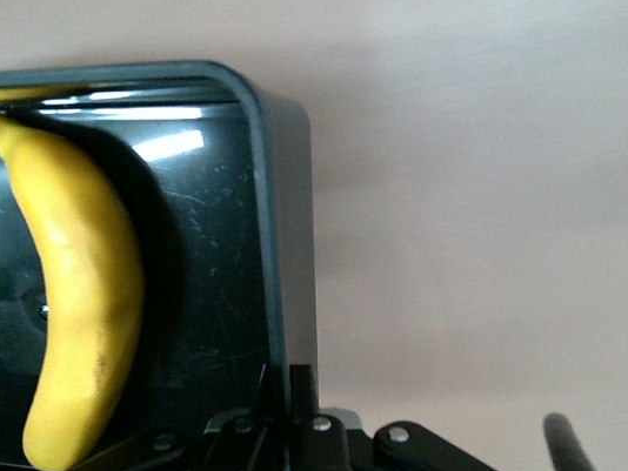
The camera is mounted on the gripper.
estimated depth of the spot at column 147, row 203 (inches): 8.3
more remote of the banana at column 77, row 291 and the spot at column 335, row 74: spot at column 335, row 74
distance between the banana at column 77, row 291 and the spot at column 331, row 15 (inches): 8.0
Distance (the spot at column 469, row 135, the spot at column 147, row 203) (inches): 7.7
farther from lens, the spot at column 171, row 155 or the spot at column 471, row 412: spot at column 471, row 412
